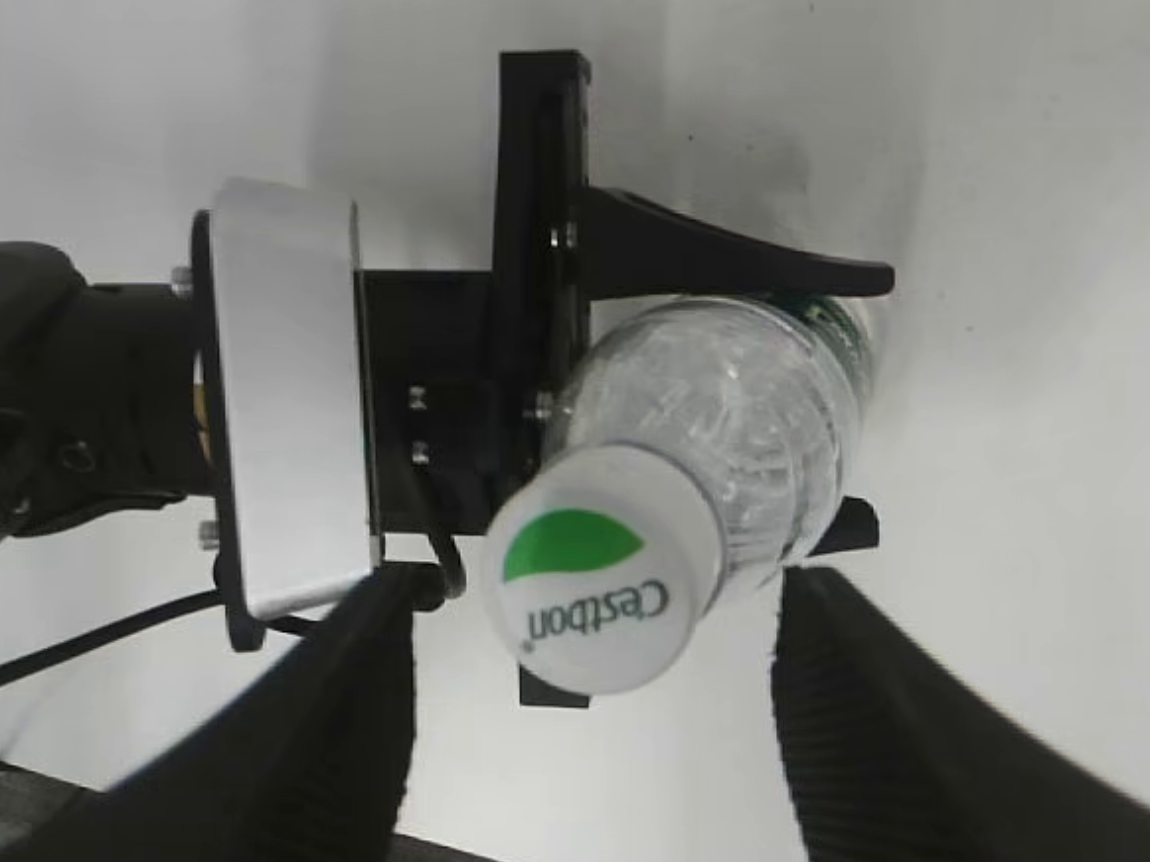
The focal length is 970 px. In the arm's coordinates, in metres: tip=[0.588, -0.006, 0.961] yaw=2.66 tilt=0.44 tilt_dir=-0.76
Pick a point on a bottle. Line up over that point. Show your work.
Bottle: at (730, 416)
Spot straight below the gripper: (603, 633)
Gap right in the image ≈ 0.002 m
Gap up in the image ≈ 0.016 m
Image right, in the arm's axes = (cos(yaw), sin(yaw)) = (cos(2.66), sin(2.66)) = (-0.886, 0.463)
Image up, in the arm's axes = (-sin(yaw), cos(yaw)) = (-0.463, -0.886)
Move = gap right × image right + gap up × image up = 0.002 × (-0.886, 0.463) + 0.016 × (-0.463, -0.886) = (-0.009, -0.013) m
Goal = tip + move = (0.588, -0.006) + (-0.009, -0.013) = (0.579, -0.019) m
Distance to move = √((-0.009)² + (-0.013)²) = 0.016 m
Lined up already (within 0.02 m)? 0.016 < 0.02, so yes
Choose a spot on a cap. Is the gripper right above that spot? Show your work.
Cap: at (605, 566)
Spot straight below the gripper: (603, 633)
Gap right in the image ≈ 0.000 m
Gap up in the image ≈ 0.009 m
Image right, in the arm's axes = (cos(yaw), sin(yaw)) = (cos(2.66), sin(2.66)) = (-0.886, 0.463)
Image up, in the arm's axes = (-sin(yaw), cos(yaw)) = (-0.463, -0.886)
Move = gap right × image right + gap up × image up = 0.000 × (-0.886, 0.463) + 0.009 × (-0.463, -0.886) = (-0.004, -0.008) m
Goal = tip + move = (0.588, -0.006) + (-0.004, -0.008) = (0.584, -0.014) m
Distance to move = √((-0.004)² + (-0.008)²) = 0.009 m
Lined up (within 0.02 m)? 0.009 < 0.02, so yes
